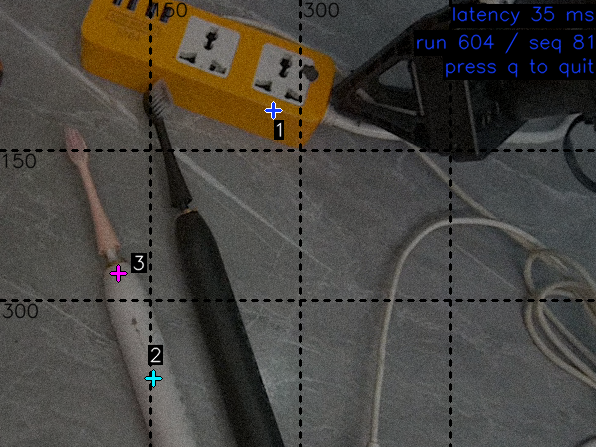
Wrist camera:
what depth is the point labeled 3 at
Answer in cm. 29.9
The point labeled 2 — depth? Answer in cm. 28.6
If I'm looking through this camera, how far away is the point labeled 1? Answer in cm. 36.0
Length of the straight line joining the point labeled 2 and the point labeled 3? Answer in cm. 5.7
